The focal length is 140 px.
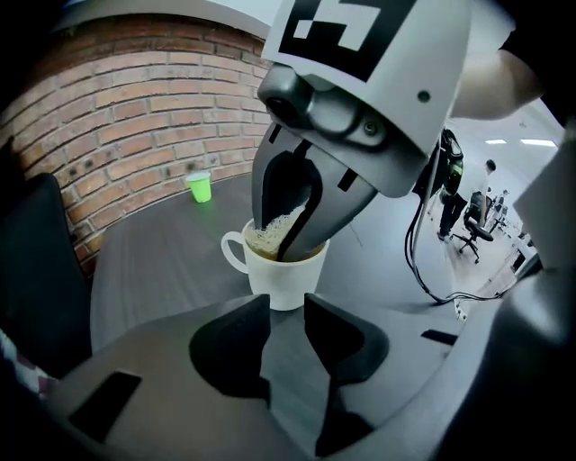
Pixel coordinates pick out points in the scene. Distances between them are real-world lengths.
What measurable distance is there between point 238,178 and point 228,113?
0.303m

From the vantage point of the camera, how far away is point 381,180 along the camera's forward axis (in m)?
0.077

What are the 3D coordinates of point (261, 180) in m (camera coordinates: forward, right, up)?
(0.127, -0.026, 0.047)

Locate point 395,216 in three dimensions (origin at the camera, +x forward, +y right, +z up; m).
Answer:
(0.377, 0.351, 0.039)

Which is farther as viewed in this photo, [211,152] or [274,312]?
[211,152]

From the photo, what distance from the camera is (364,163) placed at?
81 mm

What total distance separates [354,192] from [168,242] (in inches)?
13.68

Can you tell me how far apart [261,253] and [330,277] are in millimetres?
123

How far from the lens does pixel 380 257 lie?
0.763ft

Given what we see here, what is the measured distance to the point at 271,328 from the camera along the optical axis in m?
0.140

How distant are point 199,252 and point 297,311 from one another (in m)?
0.203

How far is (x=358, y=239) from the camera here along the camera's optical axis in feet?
0.905

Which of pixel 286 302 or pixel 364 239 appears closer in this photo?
pixel 286 302

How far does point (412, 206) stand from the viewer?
0.471 meters

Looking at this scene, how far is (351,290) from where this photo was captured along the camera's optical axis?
7.11 inches

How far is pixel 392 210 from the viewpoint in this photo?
415 mm

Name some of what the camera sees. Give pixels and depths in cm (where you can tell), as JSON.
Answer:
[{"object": "cable", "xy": [419, 278]}, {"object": "sponge", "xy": [270, 235], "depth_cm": 13.7}, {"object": "cup", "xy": [283, 279], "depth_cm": 11.5}]

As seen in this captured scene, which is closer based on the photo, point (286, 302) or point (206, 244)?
point (286, 302)
